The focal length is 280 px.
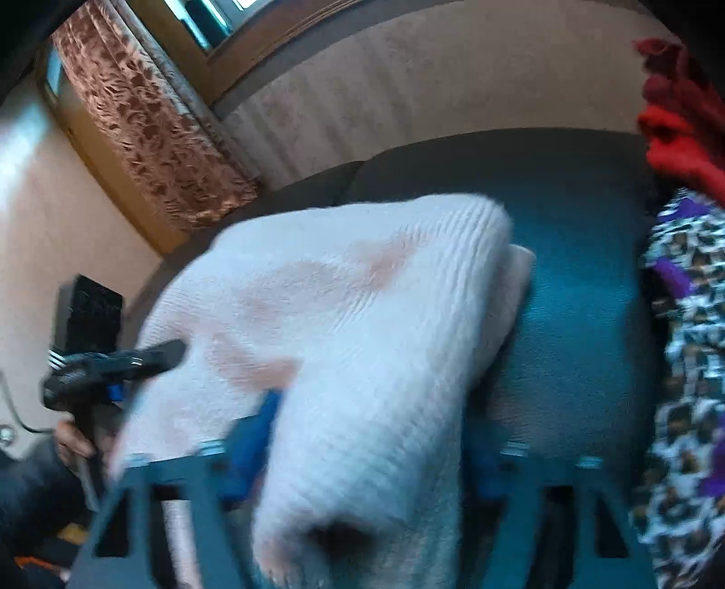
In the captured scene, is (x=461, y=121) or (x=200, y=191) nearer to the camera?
(x=461, y=121)

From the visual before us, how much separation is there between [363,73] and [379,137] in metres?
0.171

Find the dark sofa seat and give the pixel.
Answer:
[576,281]

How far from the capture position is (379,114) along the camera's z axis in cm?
52.4

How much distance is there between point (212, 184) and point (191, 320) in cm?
68.6

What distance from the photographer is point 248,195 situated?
66.9 centimetres

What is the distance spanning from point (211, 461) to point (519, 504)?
8.4 cm

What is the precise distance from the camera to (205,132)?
1.678 feet

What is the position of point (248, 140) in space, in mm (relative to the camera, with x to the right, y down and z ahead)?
(-332, -498, 648)

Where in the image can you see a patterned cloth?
(684,363)

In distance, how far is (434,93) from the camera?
0.443 metres

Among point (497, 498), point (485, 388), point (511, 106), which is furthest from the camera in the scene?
point (511, 106)

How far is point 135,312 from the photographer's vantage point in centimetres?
61.8

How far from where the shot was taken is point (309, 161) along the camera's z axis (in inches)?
26.83

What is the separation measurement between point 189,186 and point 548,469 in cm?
94.3

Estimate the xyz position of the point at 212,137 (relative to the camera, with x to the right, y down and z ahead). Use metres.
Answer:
(-0.387, -0.448, 0.534)

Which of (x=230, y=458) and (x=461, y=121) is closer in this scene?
(x=230, y=458)

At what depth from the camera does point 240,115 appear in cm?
58.1

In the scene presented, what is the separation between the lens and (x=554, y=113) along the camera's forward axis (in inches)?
14.39
